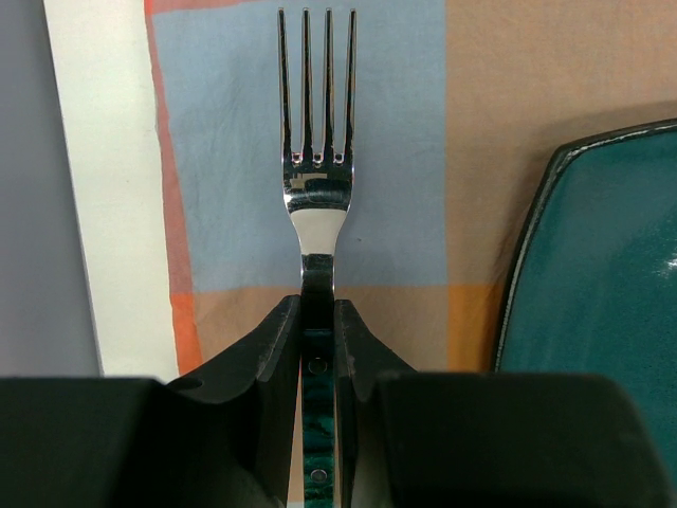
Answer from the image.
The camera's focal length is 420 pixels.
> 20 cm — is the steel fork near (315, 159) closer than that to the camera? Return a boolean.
True
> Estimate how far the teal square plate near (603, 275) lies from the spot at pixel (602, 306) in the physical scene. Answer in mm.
11 mm
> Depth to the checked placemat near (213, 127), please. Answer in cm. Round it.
16 cm
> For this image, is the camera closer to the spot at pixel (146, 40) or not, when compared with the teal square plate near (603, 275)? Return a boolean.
False
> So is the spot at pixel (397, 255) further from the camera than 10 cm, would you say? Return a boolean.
True
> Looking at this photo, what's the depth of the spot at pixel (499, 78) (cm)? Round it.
14 cm
